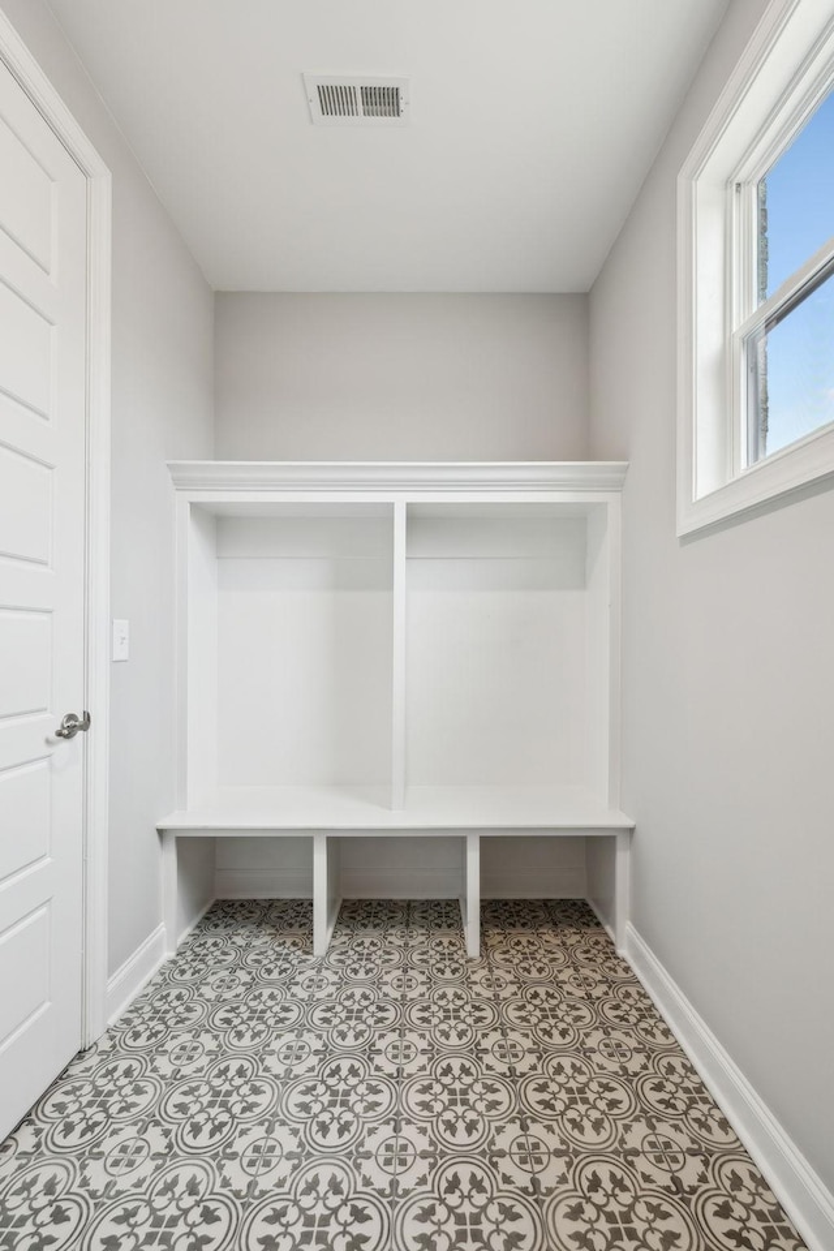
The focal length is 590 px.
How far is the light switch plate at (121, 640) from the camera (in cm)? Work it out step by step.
Edge pixels: (121, 619), (120, 662)
Actual size ≈ 13.2 cm
Size in pixels = √((121 - 120)² + (662 - 619)²) = 43 px
Depth = focal length · actual size / size in pixels = 590 · 13.2 / 43 = 181.1 cm
